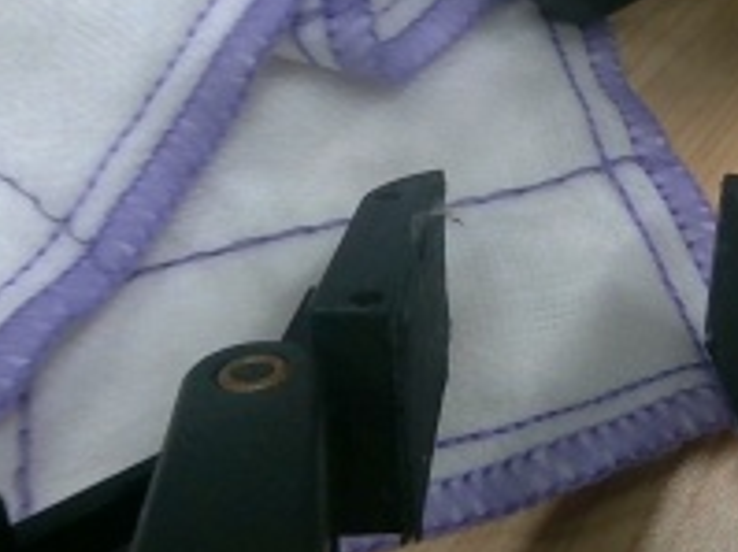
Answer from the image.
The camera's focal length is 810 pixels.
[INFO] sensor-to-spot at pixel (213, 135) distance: 11.5 cm
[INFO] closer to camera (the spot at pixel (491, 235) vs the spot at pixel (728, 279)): The spot at pixel (728, 279)
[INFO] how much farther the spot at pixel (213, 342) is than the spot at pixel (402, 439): 4.0 cm
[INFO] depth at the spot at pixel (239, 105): 11.6 cm
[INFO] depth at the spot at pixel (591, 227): 12.1 cm
